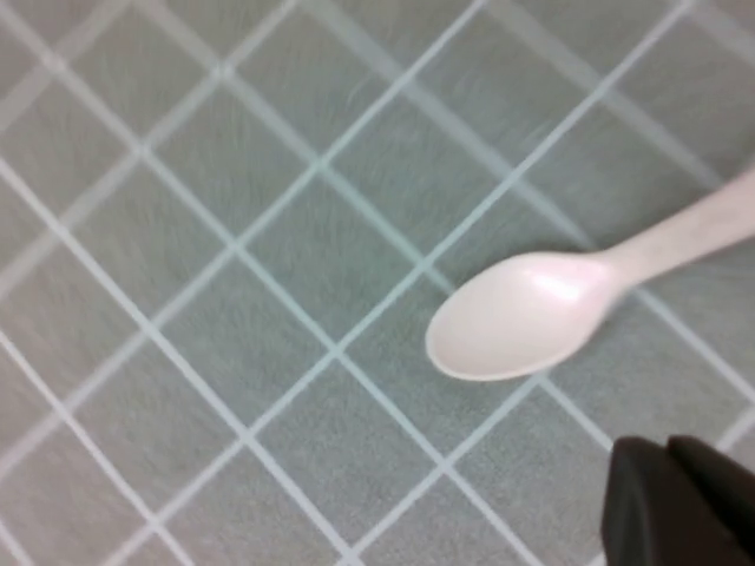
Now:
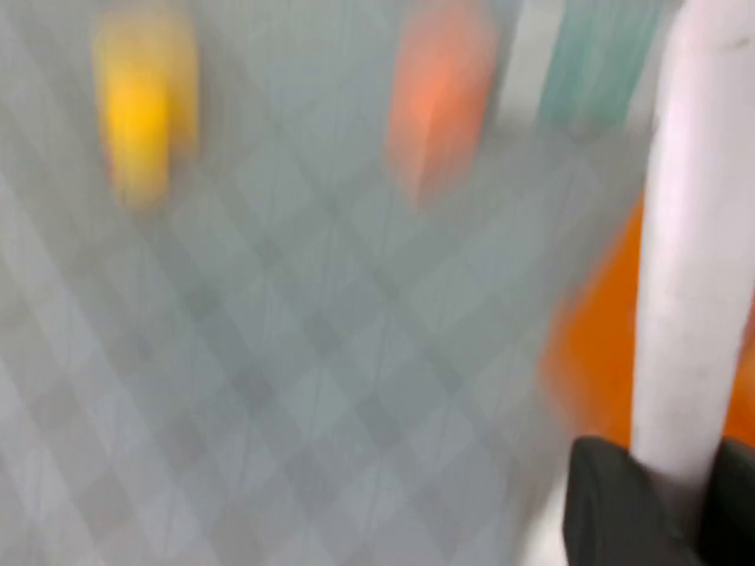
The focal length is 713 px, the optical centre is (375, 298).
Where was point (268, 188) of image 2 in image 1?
out of view
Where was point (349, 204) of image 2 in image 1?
out of view
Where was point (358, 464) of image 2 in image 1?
out of view
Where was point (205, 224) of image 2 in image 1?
out of view
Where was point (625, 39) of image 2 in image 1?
out of view
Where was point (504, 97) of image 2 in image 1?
out of view
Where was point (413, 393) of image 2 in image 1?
out of view
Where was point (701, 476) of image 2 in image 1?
on the gripper
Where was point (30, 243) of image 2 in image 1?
out of view
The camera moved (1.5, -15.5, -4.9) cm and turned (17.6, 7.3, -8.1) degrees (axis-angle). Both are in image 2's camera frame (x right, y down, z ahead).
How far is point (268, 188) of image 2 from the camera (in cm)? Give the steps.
Same point in image 1: out of view, so can't triangulate
Depth ≈ 37.6 cm
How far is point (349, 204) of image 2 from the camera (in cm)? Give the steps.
Same point in image 1: out of view, so can't triangulate
Depth ≈ 37.4 cm
